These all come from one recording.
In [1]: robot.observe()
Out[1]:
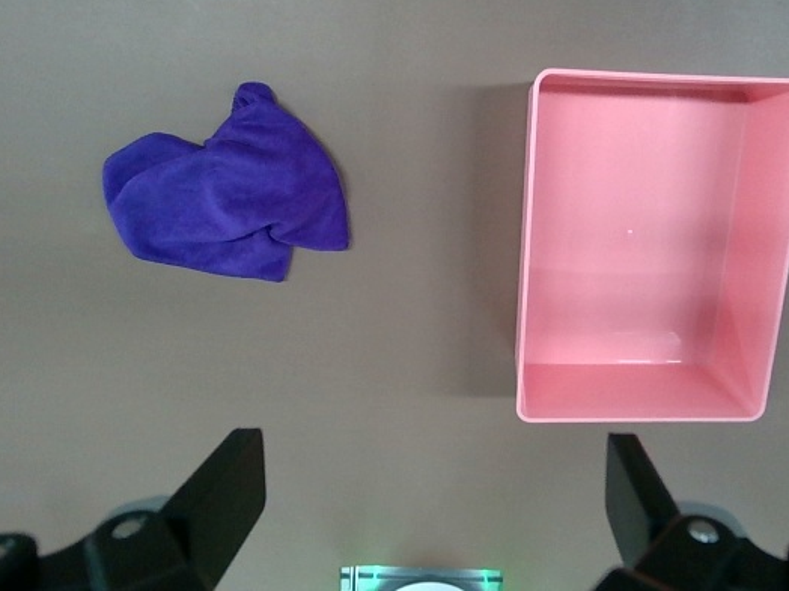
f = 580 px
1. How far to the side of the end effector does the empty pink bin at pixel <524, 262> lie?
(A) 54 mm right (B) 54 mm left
A
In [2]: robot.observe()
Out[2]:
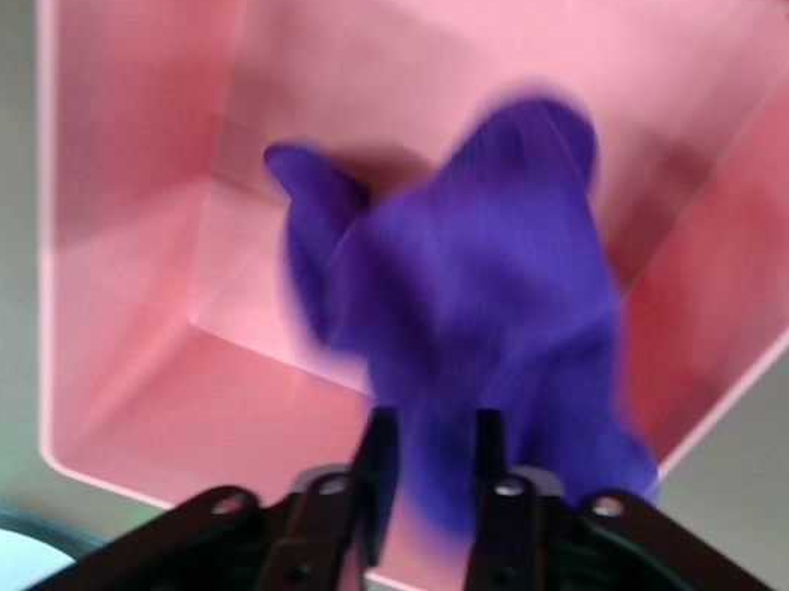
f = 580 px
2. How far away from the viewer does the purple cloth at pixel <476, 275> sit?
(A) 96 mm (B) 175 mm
B
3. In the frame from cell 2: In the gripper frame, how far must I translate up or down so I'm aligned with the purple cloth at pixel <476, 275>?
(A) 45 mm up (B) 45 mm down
A
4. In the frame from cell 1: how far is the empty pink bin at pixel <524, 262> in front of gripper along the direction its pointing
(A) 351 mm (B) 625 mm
A
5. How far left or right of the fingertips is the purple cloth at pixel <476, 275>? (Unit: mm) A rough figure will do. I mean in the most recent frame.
10 mm right.
